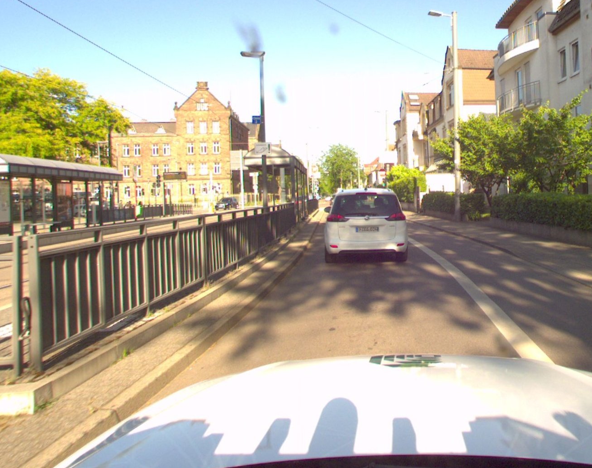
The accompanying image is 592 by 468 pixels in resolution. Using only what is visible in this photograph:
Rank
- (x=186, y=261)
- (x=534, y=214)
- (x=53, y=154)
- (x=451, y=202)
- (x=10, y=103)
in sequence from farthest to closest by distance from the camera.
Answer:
1. (x=10, y=103)
2. (x=53, y=154)
3. (x=451, y=202)
4. (x=534, y=214)
5. (x=186, y=261)

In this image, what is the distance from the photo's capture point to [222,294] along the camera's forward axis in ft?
21.4

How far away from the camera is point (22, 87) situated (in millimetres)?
40593

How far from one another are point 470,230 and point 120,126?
37.6m

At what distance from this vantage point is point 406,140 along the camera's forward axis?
51280mm

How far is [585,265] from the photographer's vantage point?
24.7 feet

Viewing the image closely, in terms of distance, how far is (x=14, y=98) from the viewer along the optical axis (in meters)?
41.3

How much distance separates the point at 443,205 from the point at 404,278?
51.7 feet

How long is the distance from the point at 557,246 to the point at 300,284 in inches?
255

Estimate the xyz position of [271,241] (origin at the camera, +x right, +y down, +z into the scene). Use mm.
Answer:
(-451, 154, 10647)

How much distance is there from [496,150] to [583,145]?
10.9 feet

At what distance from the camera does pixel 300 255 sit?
1073 centimetres

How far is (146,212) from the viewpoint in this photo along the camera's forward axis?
110ft

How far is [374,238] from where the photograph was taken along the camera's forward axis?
8801mm

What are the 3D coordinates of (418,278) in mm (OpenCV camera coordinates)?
(2196, 788, 7633)

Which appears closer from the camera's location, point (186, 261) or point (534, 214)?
point (186, 261)

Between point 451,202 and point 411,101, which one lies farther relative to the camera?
point 411,101

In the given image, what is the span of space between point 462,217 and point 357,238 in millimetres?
12111

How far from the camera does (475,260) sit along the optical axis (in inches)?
357

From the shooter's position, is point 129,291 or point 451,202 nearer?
point 129,291

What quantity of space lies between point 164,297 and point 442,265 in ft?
17.9

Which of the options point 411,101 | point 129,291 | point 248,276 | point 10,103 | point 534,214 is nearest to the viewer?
point 129,291

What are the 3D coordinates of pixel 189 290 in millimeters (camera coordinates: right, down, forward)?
(-1271, 692, 6253)
